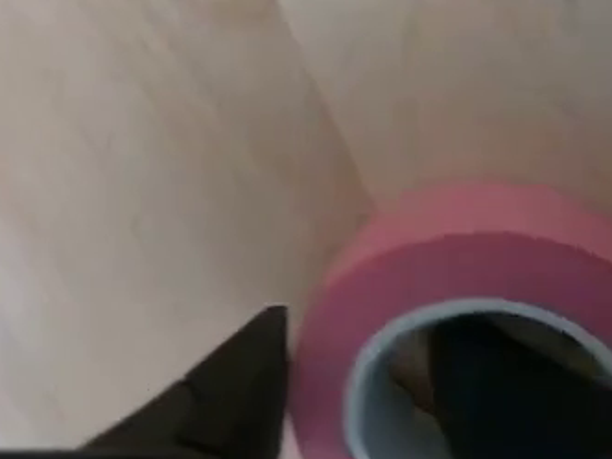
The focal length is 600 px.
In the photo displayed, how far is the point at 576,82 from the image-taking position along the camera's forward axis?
86mm

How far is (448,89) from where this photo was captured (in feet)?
0.30

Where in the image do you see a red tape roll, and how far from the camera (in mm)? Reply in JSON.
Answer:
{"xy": [502, 266], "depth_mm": 75}

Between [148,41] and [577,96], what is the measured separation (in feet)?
0.23

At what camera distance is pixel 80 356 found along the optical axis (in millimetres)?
135

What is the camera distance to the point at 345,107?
98 mm

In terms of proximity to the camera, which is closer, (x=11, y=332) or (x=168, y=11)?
(x=168, y=11)

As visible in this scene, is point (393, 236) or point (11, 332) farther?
point (11, 332)

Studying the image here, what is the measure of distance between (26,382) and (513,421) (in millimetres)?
117

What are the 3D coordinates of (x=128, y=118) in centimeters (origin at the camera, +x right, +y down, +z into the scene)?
(-3.3, -2.0, 11.0)

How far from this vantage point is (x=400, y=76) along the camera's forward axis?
0.306 ft

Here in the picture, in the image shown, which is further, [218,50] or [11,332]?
[11,332]

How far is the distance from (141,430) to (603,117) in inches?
2.96

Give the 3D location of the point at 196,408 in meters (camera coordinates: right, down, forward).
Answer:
(-0.012, 0.020, 0.067)

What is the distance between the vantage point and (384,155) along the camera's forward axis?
0.10m

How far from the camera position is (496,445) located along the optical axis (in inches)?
3.08

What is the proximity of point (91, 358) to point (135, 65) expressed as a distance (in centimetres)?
6.7

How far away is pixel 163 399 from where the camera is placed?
69 millimetres
